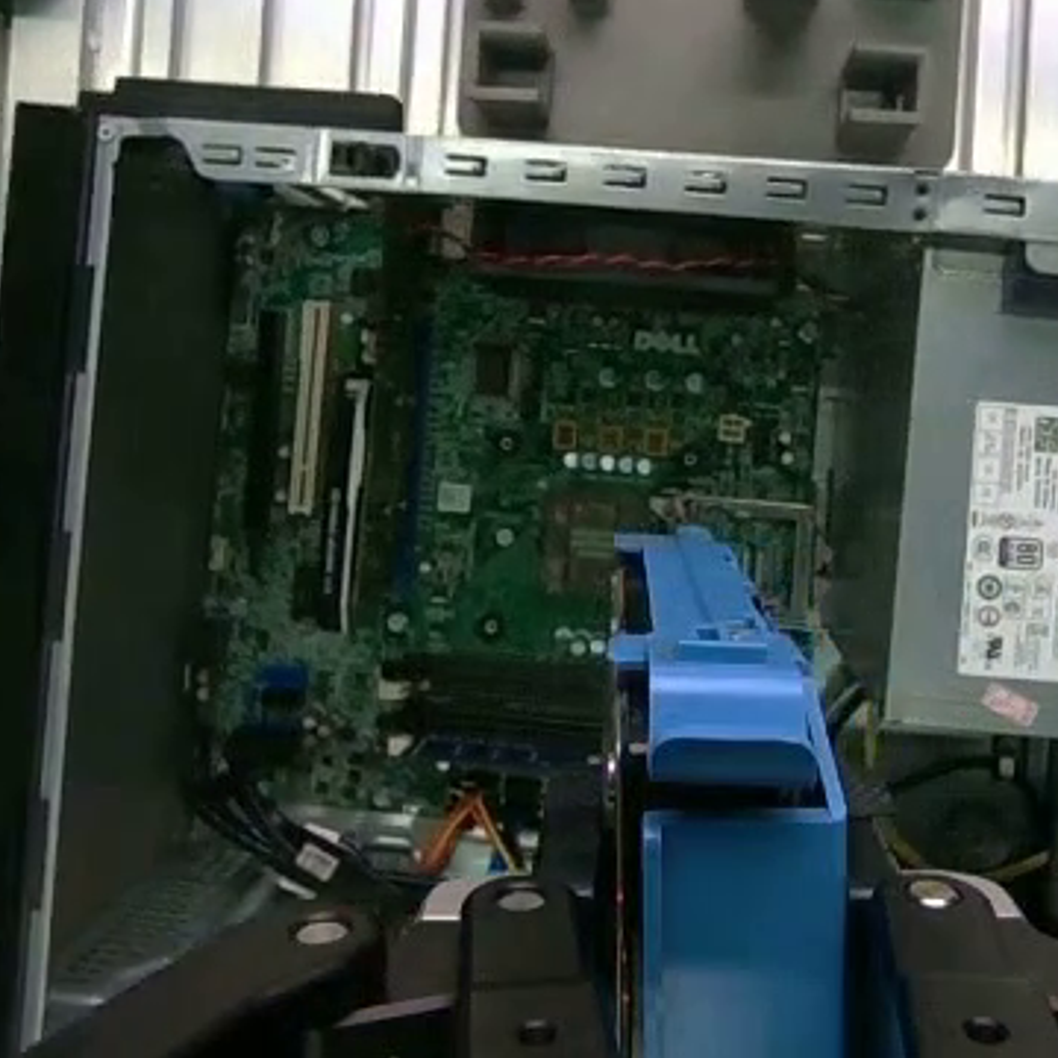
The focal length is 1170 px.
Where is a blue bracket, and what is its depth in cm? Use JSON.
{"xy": [745, 815], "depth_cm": 12.3}
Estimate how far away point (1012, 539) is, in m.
0.33
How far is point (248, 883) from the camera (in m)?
0.44
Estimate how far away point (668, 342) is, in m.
0.47
